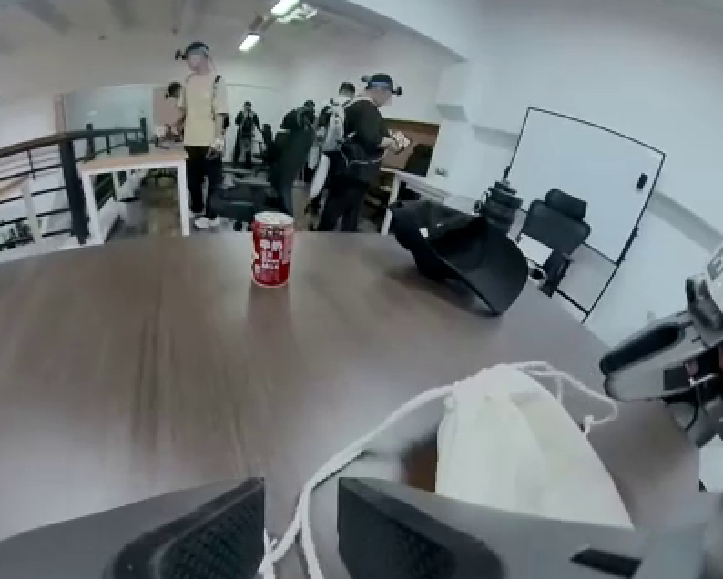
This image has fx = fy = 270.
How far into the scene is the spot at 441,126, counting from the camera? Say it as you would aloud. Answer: Three hundred seventeen centimetres.
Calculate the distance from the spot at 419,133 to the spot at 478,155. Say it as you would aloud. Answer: One hundred centimetres.
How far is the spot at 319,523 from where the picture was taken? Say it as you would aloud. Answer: Thirteen centimetres.
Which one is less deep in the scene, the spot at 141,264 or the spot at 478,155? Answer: The spot at 141,264.
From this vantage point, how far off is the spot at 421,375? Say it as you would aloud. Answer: Twenty-eight centimetres.
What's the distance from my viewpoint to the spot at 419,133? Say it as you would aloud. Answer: Three hundred fifty-four centimetres.
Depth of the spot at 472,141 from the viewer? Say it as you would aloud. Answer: Two hundred ninety centimetres.
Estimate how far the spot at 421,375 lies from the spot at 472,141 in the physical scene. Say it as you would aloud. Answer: Three hundred thirty-four centimetres.
